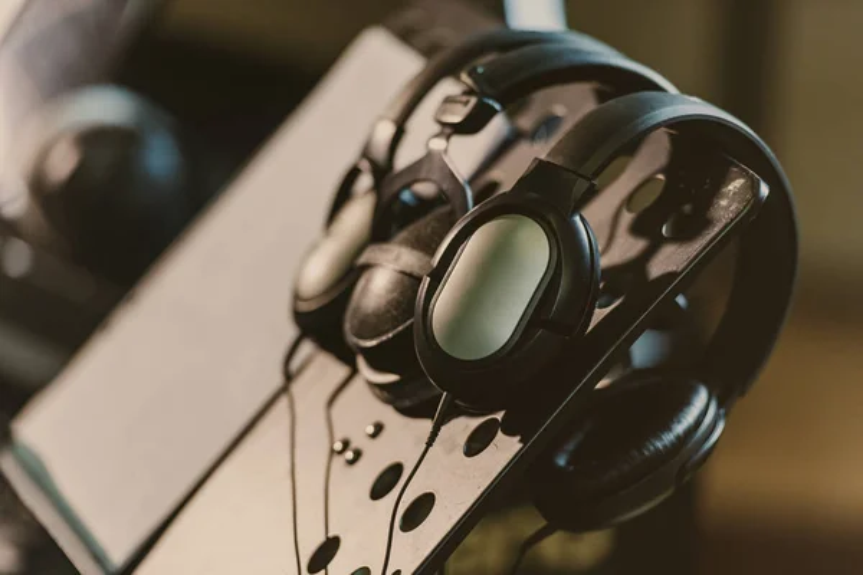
The real width of the ear cup near (507, 296) is roughly 6.3 cm.
Taking its longest dimension, the ear cup near (507, 296) measures about 9.2 cm.
The longest side of the padded ear cushion near (619, 443) is approximately 8.8 cm.
To fit around the black headphone near (565, 278), the fingers should spread 17.8 cm.
